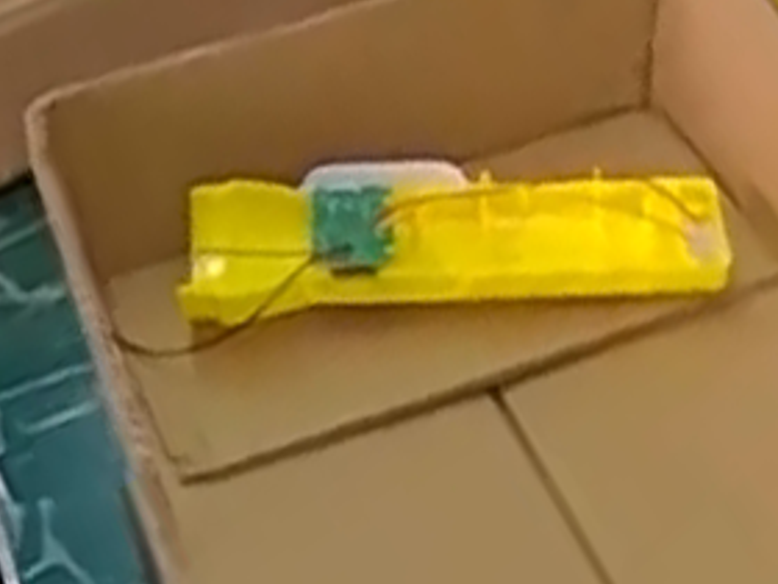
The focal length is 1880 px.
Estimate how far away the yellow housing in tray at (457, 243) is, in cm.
58.6
